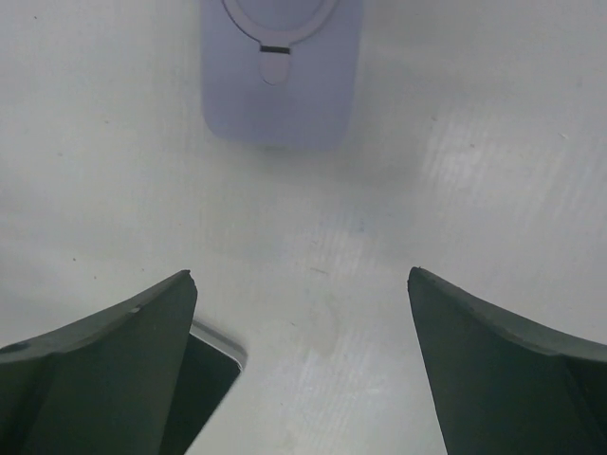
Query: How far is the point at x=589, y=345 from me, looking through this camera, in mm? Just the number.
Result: 73
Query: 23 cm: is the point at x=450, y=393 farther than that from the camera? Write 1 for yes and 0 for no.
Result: 0
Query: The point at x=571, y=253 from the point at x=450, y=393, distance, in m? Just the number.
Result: 0.143
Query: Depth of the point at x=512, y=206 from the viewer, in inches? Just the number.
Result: 7.6
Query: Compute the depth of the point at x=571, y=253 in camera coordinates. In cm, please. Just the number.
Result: 19.9
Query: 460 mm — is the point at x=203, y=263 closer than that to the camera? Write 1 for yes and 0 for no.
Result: 1
